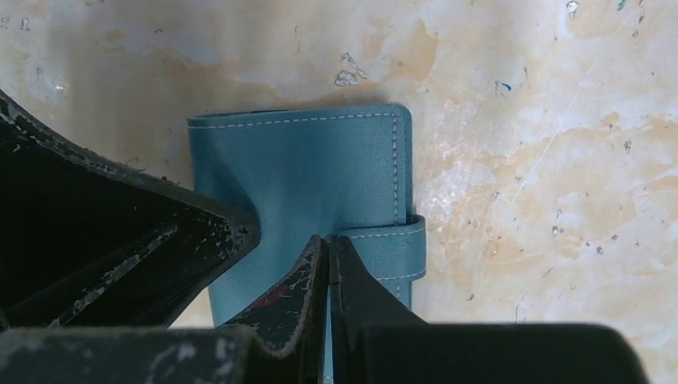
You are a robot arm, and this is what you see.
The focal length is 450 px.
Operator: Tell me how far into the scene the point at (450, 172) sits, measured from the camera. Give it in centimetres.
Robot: about 17.1 centimetres
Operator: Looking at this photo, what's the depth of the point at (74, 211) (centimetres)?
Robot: about 9.8 centimetres
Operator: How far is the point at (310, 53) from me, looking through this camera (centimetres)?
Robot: about 16.0 centimetres
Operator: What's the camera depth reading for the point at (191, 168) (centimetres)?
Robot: about 17.0 centimetres
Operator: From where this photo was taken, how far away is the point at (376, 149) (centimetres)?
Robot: about 15.4 centimetres
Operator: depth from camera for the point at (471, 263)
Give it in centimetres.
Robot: about 18.1 centimetres
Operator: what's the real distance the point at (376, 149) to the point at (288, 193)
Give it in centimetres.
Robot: about 3.4 centimetres
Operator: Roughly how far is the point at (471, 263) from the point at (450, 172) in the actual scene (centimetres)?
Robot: about 3.9 centimetres
